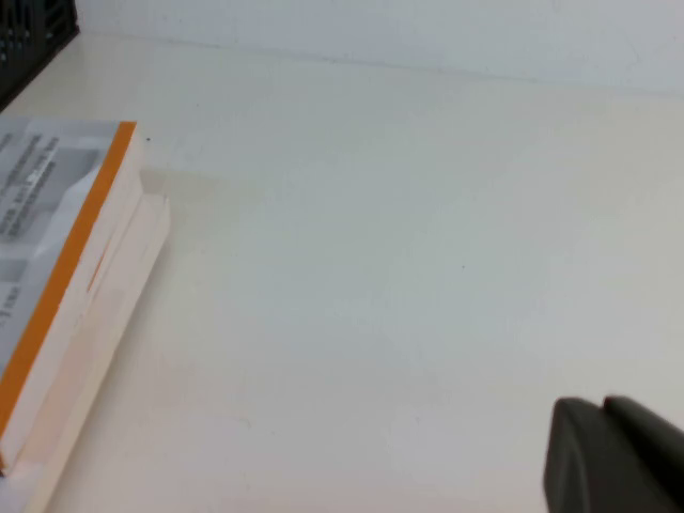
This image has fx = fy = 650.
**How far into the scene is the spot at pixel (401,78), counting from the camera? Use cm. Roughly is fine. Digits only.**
55

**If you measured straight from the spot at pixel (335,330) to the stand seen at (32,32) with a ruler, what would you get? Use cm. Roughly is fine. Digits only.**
36

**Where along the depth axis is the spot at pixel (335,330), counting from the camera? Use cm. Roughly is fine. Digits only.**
33

